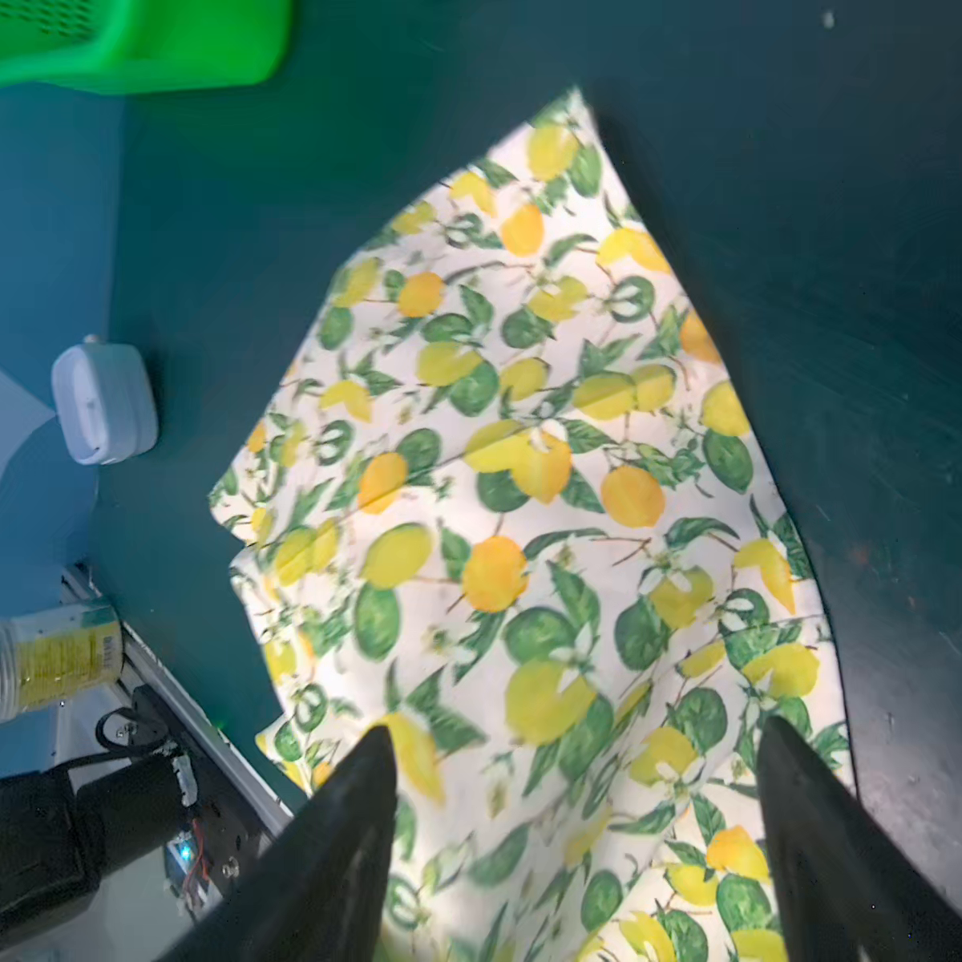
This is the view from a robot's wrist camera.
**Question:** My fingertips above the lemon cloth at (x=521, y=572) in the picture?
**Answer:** no

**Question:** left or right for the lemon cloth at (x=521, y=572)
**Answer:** left

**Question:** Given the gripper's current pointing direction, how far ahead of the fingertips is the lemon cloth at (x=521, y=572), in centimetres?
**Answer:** 8.0 cm

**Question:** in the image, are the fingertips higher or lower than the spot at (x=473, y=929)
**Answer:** higher

